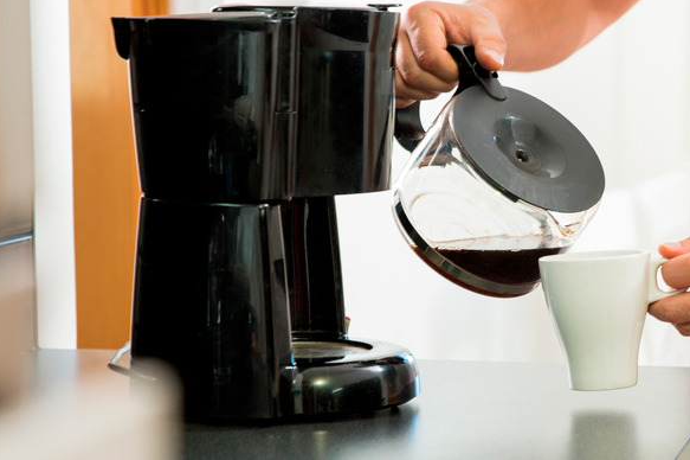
Q: Set the gripper width for the glass coffee carafe: how wide is it? Use inches. No need to be exact.
A: 6 inches.
Q: For a 10 inches opening, is the black coffee maker narrow enough?
A: Yes.
Q: Quick one: is the white ceramic mug under 2 inches wide?
A: No.
Q: hmm, the black carafe lid seen at column 523, row 142 or the black coffee maker, which one is actually larger
A: The black coffee maker.
